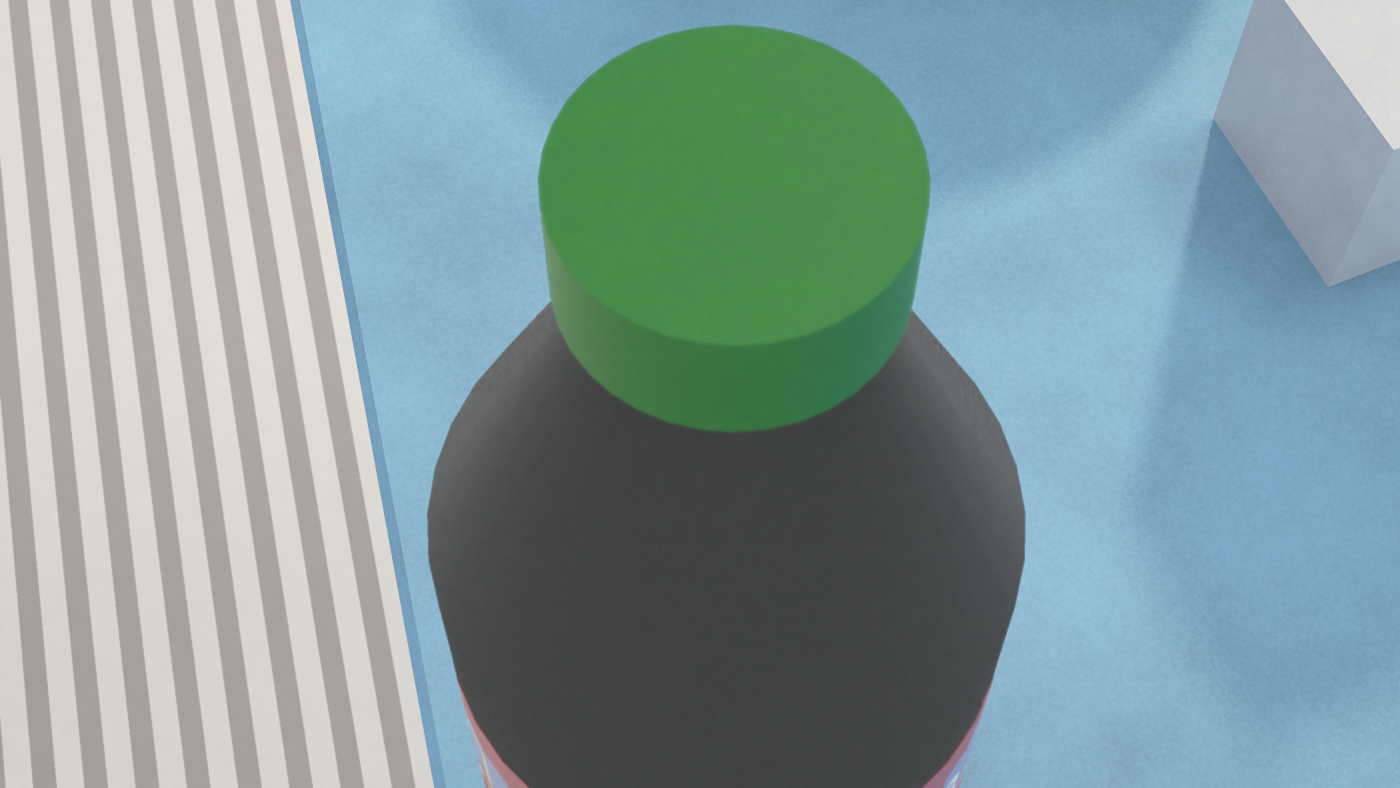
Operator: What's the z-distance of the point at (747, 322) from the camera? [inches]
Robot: Maybe 6.1 inches.
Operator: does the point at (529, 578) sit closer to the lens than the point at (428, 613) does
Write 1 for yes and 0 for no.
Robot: 1
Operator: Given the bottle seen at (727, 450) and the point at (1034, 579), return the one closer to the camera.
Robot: Going with the bottle seen at (727, 450).
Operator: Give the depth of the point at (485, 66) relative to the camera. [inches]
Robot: It's about 15.9 inches away.
